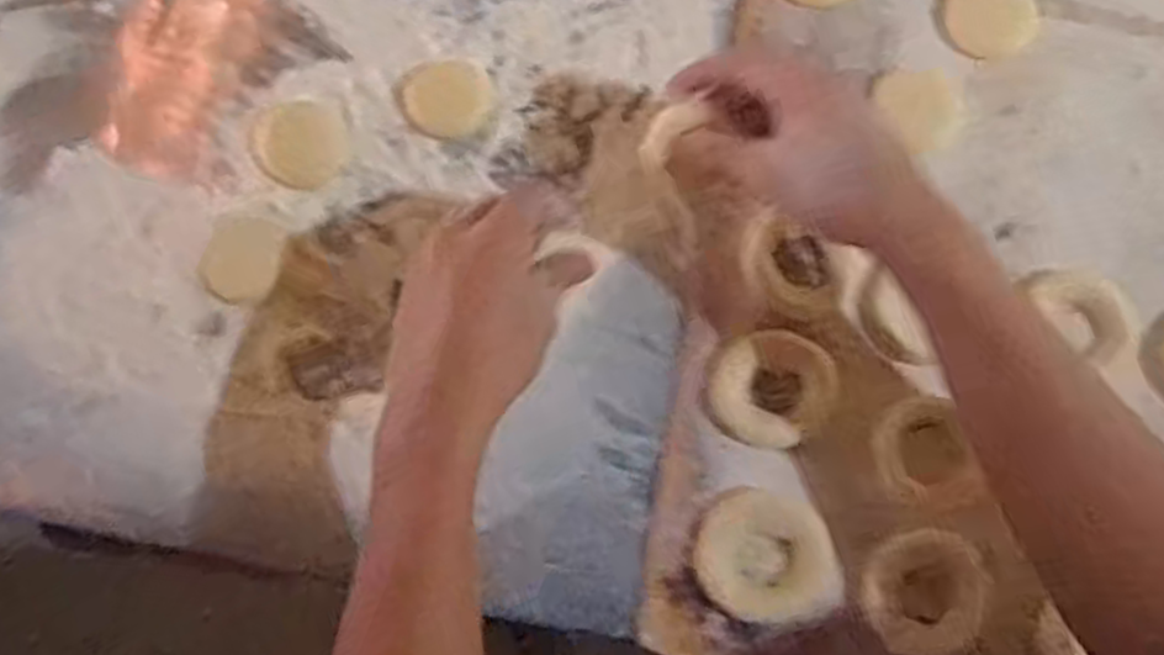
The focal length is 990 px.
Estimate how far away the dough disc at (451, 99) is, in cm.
58.7
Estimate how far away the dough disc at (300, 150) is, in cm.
57.3
